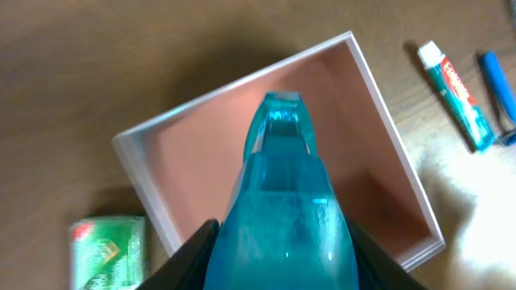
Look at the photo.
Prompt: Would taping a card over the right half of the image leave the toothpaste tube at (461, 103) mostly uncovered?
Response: no

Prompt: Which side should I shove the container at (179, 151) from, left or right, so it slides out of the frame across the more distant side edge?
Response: left

